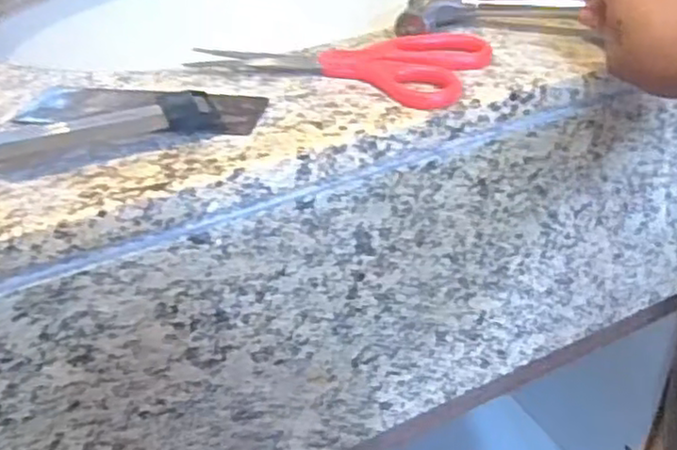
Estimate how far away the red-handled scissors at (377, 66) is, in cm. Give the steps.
Edge pixels: (191, 66), (492, 47)
Actual size across the view: about 18.3 cm
Size in pixels = sqrt((492 - 191)^2 + (66 - 47)^2) = 302 px
Focal length: about 680 px
Depth = focal length * actual size / size in pixels = 680 * 18.3 / 302 = 41.2 cm
